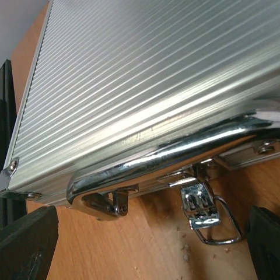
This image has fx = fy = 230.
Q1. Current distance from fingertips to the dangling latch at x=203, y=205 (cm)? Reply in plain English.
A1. approx 2.2cm

